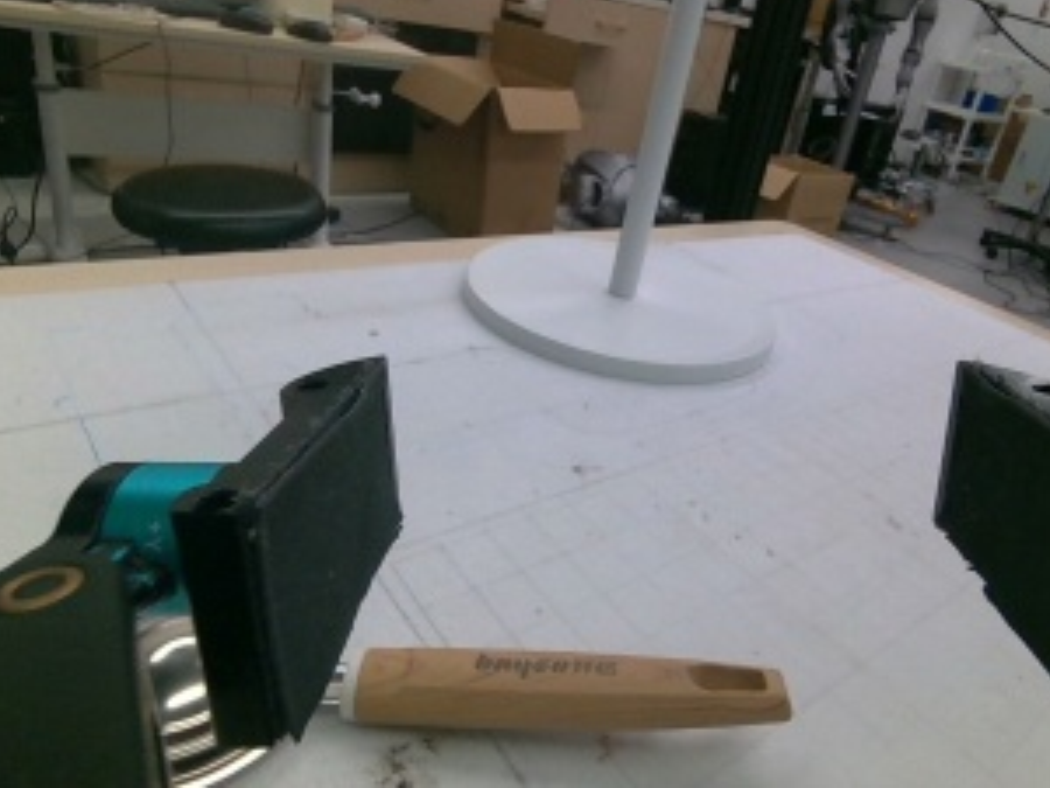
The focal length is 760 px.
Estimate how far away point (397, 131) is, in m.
2.718
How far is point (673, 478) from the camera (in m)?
0.348
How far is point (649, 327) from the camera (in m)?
0.474
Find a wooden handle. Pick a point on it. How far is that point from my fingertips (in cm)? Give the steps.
Where the fingertips would meet: at (659, 417), depth ~ 11.4 cm
Wooden handle: at (428, 688), depth ~ 20.5 cm
Forward = object depth - fingertip depth = 20.5 - 11.4 = 9.1 cm
Right of the fingertips ~ -5.5 cm
Down from the fingertips ~ 7.9 cm
Straight-line distance = sqrt(forward**2 + right**2 + down**2) = sqrt(9.1**2 + (-5.5)**2 + 7.9**2) = 13.2 cm
